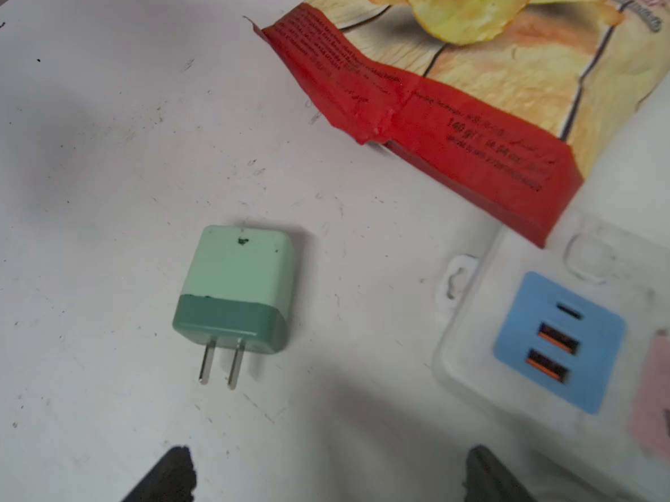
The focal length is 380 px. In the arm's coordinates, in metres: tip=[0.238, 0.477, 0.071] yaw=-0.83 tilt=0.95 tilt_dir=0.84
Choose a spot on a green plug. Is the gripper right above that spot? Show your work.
Green plug: at (237, 290)
Spot straight below the gripper: (345, 462)
Error right in the image ≈ -0.038 m
Error up in the image ≈ 0.056 m
Image right, in the arm's axes = (cos(yaw), sin(yaw)) = (cos(-0.83), sin(-0.83)) = (0.675, -0.738)
Image up, in the arm's axes = (-sin(yaw), cos(yaw)) = (0.738, 0.675)
Move = error right × image right + error up × image up = -0.038 × (0.675, -0.738) + 0.056 × (0.738, 0.675) = (0.016, 0.066) m
Goal = tip + move = (0.238, 0.477) + (0.016, 0.066) = (0.254, 0.543) m
Distance to move = √(0.016² + 0.066²) = 0.068 m
Lined up (within 0.02 m)? 0.068 ≥ 0.02, so no
